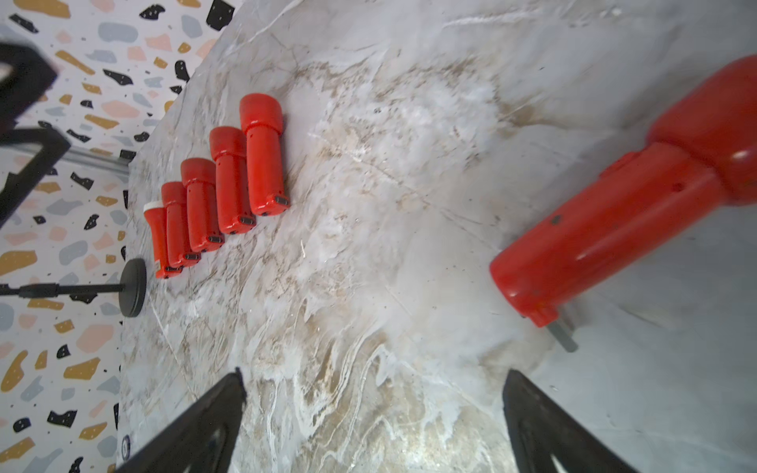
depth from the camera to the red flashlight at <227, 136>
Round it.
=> Around 32 centimetres
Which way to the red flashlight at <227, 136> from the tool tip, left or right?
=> Left
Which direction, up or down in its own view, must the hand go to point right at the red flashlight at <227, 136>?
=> Up
